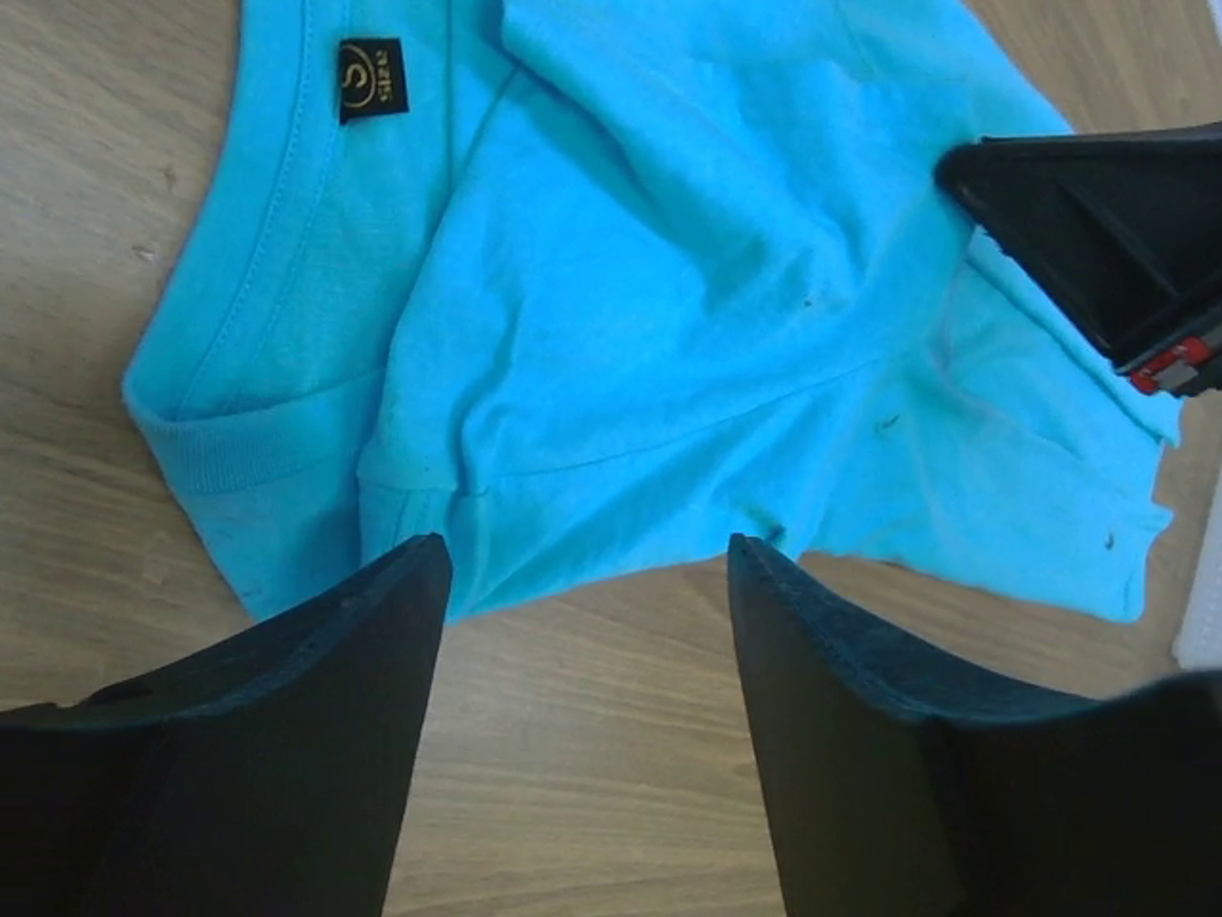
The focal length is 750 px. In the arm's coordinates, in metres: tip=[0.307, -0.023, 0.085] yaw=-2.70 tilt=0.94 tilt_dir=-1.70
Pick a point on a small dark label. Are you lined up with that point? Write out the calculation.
Small dark label: at (371, 62)
Where the gripper would land if lowered vertically: (452, 503)
Error right in the image ≈ -0.018 m
Error up in the image ≈ 0.108 m
Image right, in the arm's axes = (cos(yaw), sin(yaw)) = (cos(-2.70), sin(-2.70)) = (-0.904, -0.427)
Image up, in the arm's axes = (-sin(yaw), cos(yaw)) = (0.427, -0.904)
Move = error right * image right + error up * image up = -0.018 * (-0.904, -0.427) + 0.108 * (0.427, -0.904) = (0.062, -0.090) m
Goal = tip + move = (0.307, -0.023) + (0.062, -0.090) = (0.369, -0.113) m
Distance to move = sqrt(0.062^2 + (-0.090)^2) = 0.109 m
Lined up (within 0.02 m)? 0.109 >= 0.02, so no
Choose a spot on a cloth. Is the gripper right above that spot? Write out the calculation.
Cloth: at (617, 306)
Where the gripper would land if lowered vertically: (452, 503)
Error right in the image ≈ 0.053 m
Error up in the image ≈ 0.054 m
Image right, in the arm's axes = (cos(yaw), sin(yaw)) = (cos(-2.70), sin(-2.70)) = (-0.904, -0.427)
Image up, in the arm's axes = (-sin(yaw), cos(yaw)) = (0.427, -0.904)
Move = error right * image right + error up * image up = 0.053 * (-0.904, -0.427) + 0.054 * (0.427, -0.904) = (-0.025, -0.071) m
Goal = tip + move = (0.307, -0.023) + (-0.025, -0.071) = (0.282, -0.094) m
Distance to move = sqrt((-0.025)^2 + (-0.071)^2) = 0.075 m
Lined up (within 0.02 m)? 0.075 >= 0.02, so no
